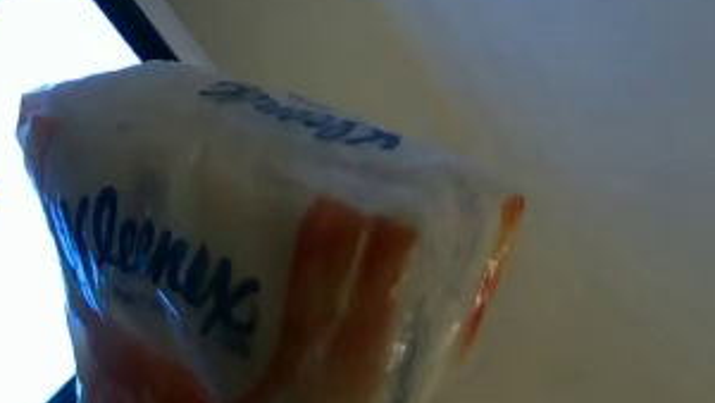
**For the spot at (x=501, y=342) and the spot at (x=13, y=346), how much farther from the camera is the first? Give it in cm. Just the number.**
11.7

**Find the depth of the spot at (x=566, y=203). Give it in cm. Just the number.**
21.0

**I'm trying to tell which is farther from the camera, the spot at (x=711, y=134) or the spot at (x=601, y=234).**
spot at (x=601, y=234)

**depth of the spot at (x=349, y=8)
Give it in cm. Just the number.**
19.2

